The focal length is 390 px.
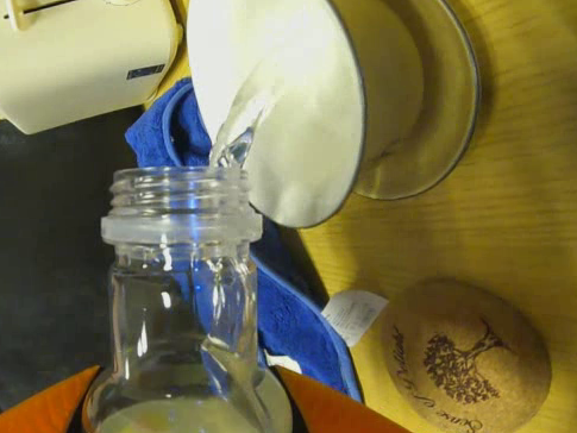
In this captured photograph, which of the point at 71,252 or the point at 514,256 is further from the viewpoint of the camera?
the point at 71,252

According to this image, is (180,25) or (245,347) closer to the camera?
(245,347)

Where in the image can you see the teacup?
[290, 85]

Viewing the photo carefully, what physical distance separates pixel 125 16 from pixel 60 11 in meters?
0.05

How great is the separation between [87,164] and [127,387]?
1.312 feet

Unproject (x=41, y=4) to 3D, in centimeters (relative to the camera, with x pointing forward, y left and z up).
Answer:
(19.9, 17.2, 18.8)

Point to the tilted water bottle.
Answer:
(189, 376)

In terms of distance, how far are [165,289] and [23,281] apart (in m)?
0.38

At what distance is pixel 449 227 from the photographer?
5.84 inches

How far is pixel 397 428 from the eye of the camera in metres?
0.09

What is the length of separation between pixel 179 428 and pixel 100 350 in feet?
1.29

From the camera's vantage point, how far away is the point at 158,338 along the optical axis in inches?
3.34

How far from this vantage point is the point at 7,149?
0.35 meters

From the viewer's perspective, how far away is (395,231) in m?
0.17

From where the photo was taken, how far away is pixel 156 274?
83 millimetres

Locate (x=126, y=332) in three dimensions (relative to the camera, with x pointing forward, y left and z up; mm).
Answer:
(85, 39, -34)

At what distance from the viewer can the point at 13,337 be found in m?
0.33

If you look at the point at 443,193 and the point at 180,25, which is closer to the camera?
the point at 443,193

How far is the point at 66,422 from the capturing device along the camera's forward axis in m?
0.08
